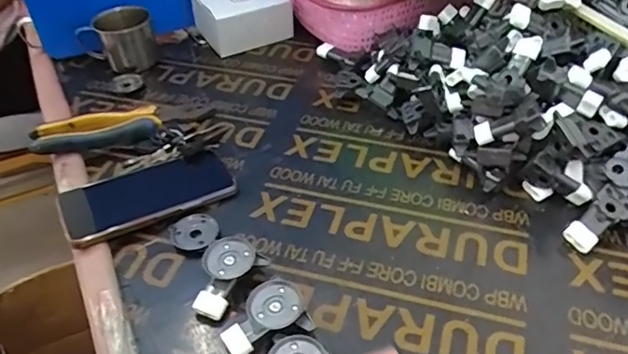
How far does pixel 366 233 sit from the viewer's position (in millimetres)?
501

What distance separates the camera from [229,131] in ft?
2.04

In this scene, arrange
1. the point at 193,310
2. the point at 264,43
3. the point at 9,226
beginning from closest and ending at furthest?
1. the point at 193,310
2. the point at 264,43
3. the point at 9,226

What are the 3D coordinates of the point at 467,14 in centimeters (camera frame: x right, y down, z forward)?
(18.9, -19.9, 64.1)

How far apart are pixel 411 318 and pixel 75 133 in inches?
16.24

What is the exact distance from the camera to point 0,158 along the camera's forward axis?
3.375 ft

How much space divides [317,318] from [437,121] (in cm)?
26.7

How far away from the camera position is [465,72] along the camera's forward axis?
1.897ft

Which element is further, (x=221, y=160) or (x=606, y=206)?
(x=221, y=160)

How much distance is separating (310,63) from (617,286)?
1.515 ft

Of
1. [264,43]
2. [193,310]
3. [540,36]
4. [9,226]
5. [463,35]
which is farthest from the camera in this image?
[9,226]

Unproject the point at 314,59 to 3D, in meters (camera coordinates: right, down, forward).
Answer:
(0.000, -0.164, 0.737)

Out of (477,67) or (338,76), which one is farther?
(338,76)

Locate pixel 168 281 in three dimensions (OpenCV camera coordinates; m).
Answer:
(-0.128, 0.092, 0.468)

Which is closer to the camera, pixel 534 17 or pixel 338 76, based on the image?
pixel 534 17

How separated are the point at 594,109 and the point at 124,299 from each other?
0.47 meters

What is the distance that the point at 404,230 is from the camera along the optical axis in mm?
501

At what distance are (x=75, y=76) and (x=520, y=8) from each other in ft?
1.89

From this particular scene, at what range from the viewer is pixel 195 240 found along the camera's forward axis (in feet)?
1.64

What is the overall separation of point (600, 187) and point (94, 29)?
0.59 meters

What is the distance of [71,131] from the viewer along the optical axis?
59.1 centimetres

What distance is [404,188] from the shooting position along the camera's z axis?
54.3 centimetres

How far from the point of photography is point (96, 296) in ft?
1.48
